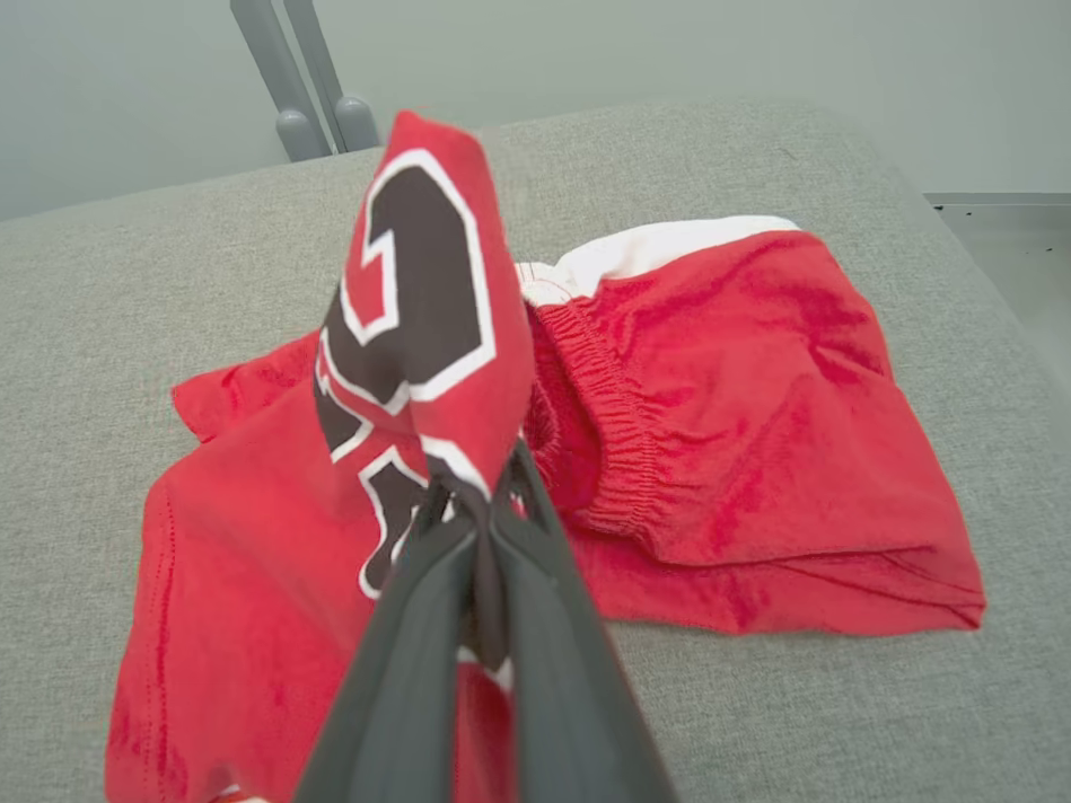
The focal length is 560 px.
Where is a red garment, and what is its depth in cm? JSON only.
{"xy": [752, 497], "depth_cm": 18.2}
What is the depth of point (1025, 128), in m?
0.632
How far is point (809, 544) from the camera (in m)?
0.177
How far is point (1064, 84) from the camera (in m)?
0.583
